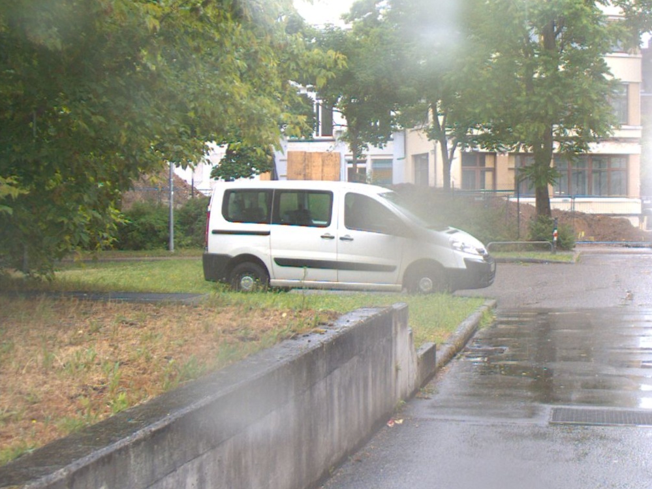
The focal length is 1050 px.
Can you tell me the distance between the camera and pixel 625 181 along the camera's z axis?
63461 mm

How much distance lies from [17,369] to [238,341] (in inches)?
54.0

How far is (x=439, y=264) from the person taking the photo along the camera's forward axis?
16.8m

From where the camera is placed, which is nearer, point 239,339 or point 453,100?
point 239,339

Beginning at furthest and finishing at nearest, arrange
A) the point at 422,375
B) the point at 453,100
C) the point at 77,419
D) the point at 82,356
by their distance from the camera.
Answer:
the point at 453,100, the point at 422,375, the point at 82,356, the point at 77,419

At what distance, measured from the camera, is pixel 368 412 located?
6935mm

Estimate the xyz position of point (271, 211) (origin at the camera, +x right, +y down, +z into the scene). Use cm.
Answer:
(-89, -52, 1754)

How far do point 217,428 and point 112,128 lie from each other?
4.60 metres

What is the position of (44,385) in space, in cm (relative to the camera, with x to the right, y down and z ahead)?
(-118, 56, 452)

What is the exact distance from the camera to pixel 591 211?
62845 mm

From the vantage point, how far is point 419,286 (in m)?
16.8

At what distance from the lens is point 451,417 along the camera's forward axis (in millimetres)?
7928

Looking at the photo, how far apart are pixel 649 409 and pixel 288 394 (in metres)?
4.08

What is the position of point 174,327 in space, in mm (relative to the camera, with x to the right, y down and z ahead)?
(-934, 489, 6624)

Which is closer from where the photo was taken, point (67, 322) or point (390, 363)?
point (67, 322)

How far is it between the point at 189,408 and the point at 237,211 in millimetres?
13471

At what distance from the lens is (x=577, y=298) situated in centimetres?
1703

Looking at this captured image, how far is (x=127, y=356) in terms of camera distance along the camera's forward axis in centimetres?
535

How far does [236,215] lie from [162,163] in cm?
859

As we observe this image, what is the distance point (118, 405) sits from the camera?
13.7ft

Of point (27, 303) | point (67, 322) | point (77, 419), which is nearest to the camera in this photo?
point (77, 419)

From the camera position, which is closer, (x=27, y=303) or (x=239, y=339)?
(x=239, y=339)

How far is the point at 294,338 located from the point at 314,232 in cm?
1111
